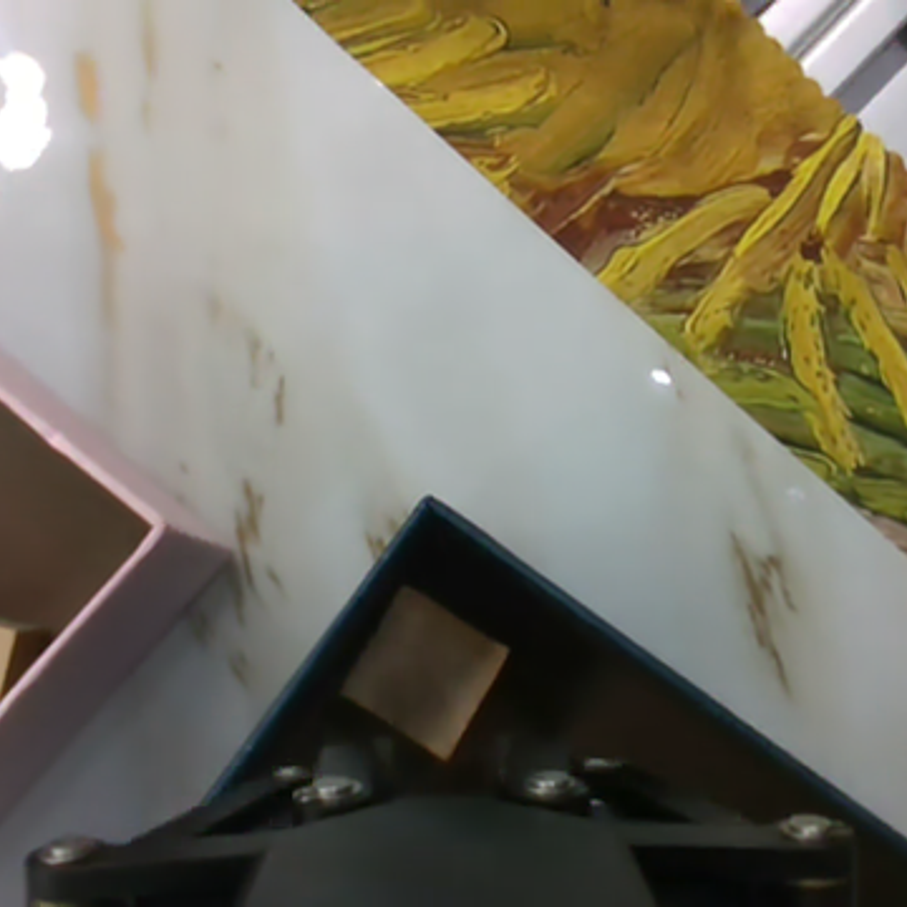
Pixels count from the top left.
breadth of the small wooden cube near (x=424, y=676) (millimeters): 32
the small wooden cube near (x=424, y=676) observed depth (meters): 0.289
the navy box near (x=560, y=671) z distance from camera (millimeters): 299
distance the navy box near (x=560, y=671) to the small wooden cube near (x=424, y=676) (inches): 1.5
